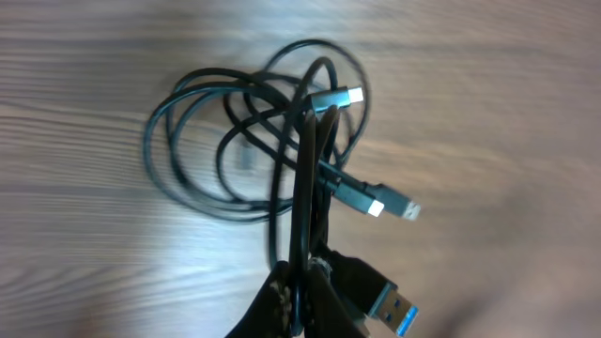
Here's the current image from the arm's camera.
Of point column 435, row 306 and point column 60, row 87, the more distant from the viewpoint is point column 435, row 306.
Weighing point column 259, row 221 against point column 162, row 127 for camera distance, the nearer is point column 162, row 127.
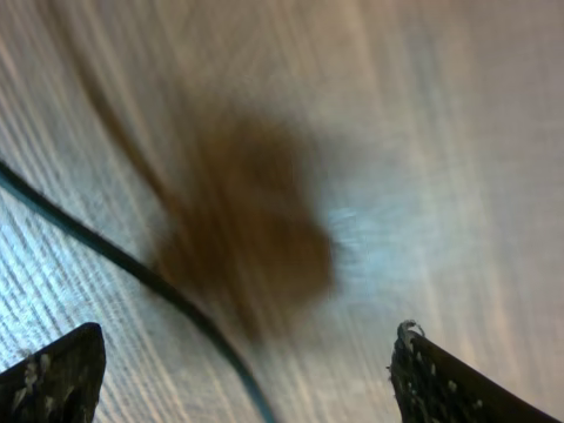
Of point column 423, row 300 and point column 329, row 99, the more distant from the viewpoint is point column 423, row 300.
Weighing point column 548, row 330 against point column 196, row 377 for camera distance, the nearer is point column 196, row 377.
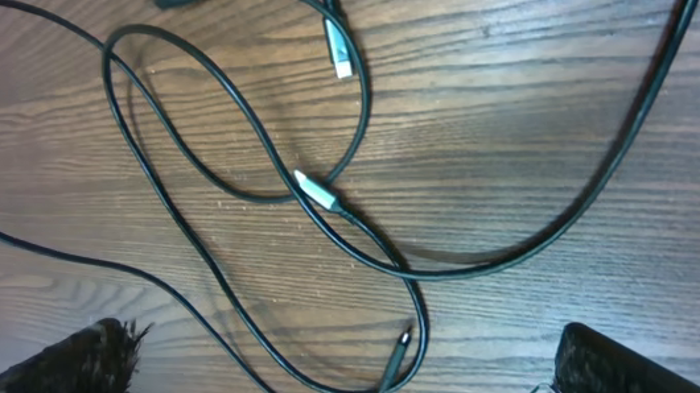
Of point column 227, row 222 and point column 606, row 15, the more distant from the viewpoint is point column 227, row 222.
